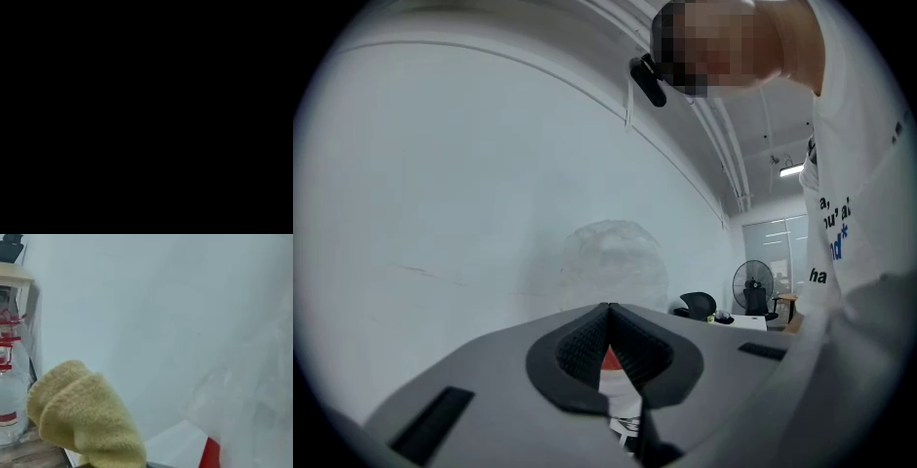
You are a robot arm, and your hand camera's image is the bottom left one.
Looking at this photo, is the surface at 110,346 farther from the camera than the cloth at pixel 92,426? Yes.
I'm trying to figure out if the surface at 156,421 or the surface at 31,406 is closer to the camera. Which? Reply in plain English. Depth-wise, of the surface at 156,421 and the surface at 31,406, the nearer is the surface at 31,406.
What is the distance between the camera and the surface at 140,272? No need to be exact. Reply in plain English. Measured from the camera, the surface at 140,272 is 386 millimeters away.
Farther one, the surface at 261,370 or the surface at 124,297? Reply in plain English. Given the surface at 261,370 and the surface at 124,297, the farther one from the lens is the surface at 124,297.
